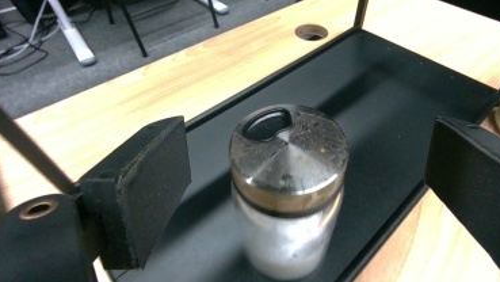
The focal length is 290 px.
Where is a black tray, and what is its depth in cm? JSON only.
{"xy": [382, 90], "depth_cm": 32.8}
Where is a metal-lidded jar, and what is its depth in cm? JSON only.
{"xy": [289, 148], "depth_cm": 13.2}
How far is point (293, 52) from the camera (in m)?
0.403
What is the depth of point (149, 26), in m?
1.811
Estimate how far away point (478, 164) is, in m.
0.079
